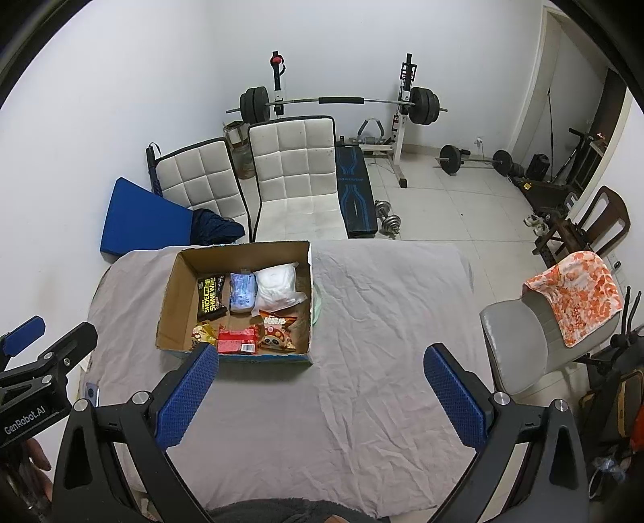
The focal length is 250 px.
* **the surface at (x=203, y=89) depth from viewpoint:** 120 centimeters.
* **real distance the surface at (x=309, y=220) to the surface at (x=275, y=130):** 46 centimeters.
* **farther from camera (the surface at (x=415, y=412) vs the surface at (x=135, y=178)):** The surface at (x=135, y=178).
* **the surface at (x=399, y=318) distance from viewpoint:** 55 centimeters.
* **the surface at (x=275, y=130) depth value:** 97 centimeters.
